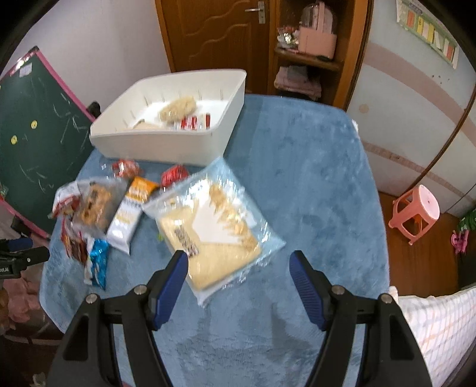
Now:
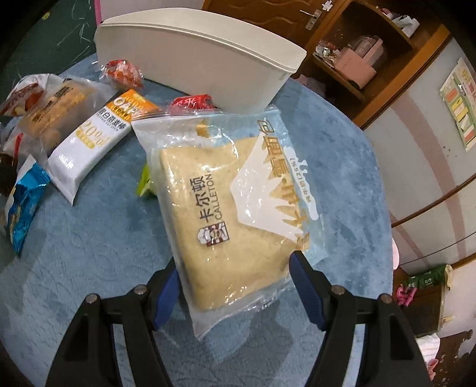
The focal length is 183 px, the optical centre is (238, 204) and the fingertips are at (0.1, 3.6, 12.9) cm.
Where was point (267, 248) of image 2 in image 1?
[224, 251]
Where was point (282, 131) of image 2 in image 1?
[222, 176]
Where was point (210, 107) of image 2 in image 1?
[181, 175]
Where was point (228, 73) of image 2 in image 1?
[182, 146]
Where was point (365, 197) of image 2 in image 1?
[335, 178]
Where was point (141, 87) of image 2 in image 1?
[141, 170]
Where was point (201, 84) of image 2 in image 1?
[174, 156]
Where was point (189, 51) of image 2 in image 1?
[154, 141]
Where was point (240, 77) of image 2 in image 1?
[190, 146]
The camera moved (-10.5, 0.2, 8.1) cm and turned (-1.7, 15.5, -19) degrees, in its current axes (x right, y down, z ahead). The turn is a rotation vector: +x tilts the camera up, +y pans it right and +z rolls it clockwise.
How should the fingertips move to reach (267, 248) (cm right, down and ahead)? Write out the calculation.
Same point in image 1: (224, 251)
Lens distortion: small
With the camera's turn undone = (224, 251) rotated by (1.7, -15.5, 19) degrees = (158, 232)
Shift in x = 158 - 267 = -109 px
Pixels from centre = 158 - 238 = -80 px
Depth = (focal length × move right - pixels from centre × move ahead) / shift = (183 × (-10.5) - (-80) × 8.1) / (-109) = (-1921.5 - (-648)) / (-109) = -1273.5 / (-109) = 11.7 cm
Right of the camera = (x - centre x) × depth / focal length = (267 - 238) × 11.7 / 183 = 1.9 cm
Down from the camera = (y - centre y) × depth / focal length = (248 - 204) × 11.7 / 183 = 2.8 cm
Offset = (right, down, depth) - fingertips = (1.9, 2.8, 11.7) - (0.1, 3.6, 12.9) = (1.8, -0.8, -1.2) cm
If I closed now, would that point be between the fingertips? maybe
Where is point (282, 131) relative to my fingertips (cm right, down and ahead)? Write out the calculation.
Same point in image 1: (222, 176)
Lens distortion: small
With the camera's turn undone = (222, 176) rotated by (1.7, -15.5, 19) degrees = (182, 156)
Shift in x = 182 - 282 = -100 px
Pixels from centre = 182 - 238 = -56 px
Depth = (focal length × move right - pixels from centre × move ahead) / shift = (183 × (-10.5) - (-56) × 8.1) / (-100) = (-1921.5 - (-453.6)) / (-100) = -1467.9 / (-100) = 14.7 cm
Right of the camera ≈ 3.8 cm
Down from the camera ≈ -6.4 cm
Offset = (right, down, depth) - fingertips = (3.8, -6.4, 14.7) - (0.1, 3.6, 12.9) = (3.7, -10.0, 1.8) cm
If I closed now, would that point be between the fingertips? no
